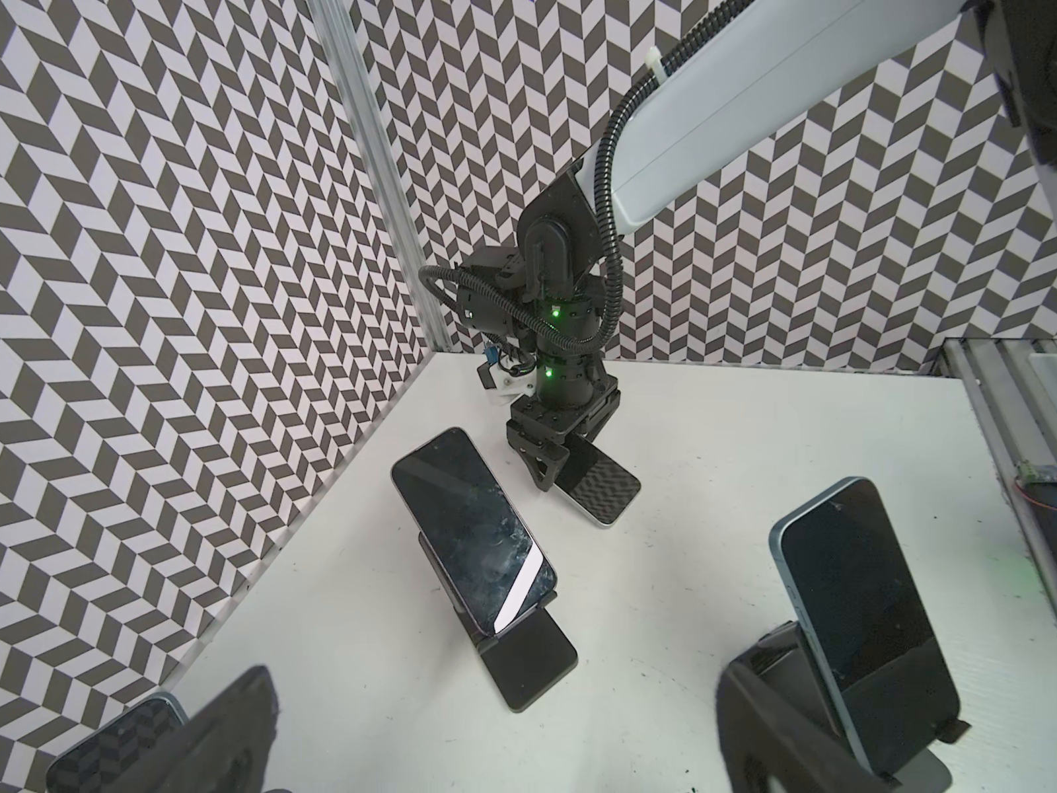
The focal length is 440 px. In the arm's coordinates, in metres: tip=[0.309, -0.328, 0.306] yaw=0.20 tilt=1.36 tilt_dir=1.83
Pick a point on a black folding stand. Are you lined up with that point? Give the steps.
Black folding stand: pixel (529, 653)
Where the gripper would land, going straight down: below the image
Gap right in the image ~ -0.031 m
Gap up in the image ~ 0.136 m
Image right, in the arm's axes = (cos(yaw), sin(yaw)) = (cos(0.20), sin(0.20)) = (0.980, 0.199)
Image up, in the arm's axes = (-sin(yaw), cos(yaw)) = (-0.199, 0.980)
Move = gap right * image right + gap up * image up = -0.031 * (0.980, 0.199) + 0.136 * (-0.199, 0.980) = (-0.057, 0.127) m
Goal = tip + move = (0.309, -0.328) + (-0.057, 0.127) = (0.252, -0.201) m
Distance to move = sqrt((-0.057)**2 + 0.127**2) = 0.139 m
Lined up (within 0.02 m)? 0.139 >= 0.02, so no
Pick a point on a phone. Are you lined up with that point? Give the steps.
Phone: pixel (476, 535)
Where the gripper would land, going straight down: below the image
Gap right in the image ~ -0.046 m
Gap up in the image ~ 0.172 m
Image right, in the arm's axes = (cos(yaw), sin(yaw)) = (cos(0.20), sin(0.20)) = (0.980, 0.199)
Image up, in the arm's axes = (-sin(yaw), cos(yaw)) = (-0.199, 0.980)
Move = gap right * image right + gap up * image up = -0.046 * (0.980, 0.199) + 0.172 * (-0.199, 0.980) = (-0.079, 0.159) m
Goal = tip + move = (0.309, -0.328) + (-0.079, 0.159) = (0.230, -0.169) m
Distance to move = sqrt((-0.079)**2 + 0.159**2) = 0.178 m
Lined up (within 0.02 m)? 0.178 >= 0.02, so no
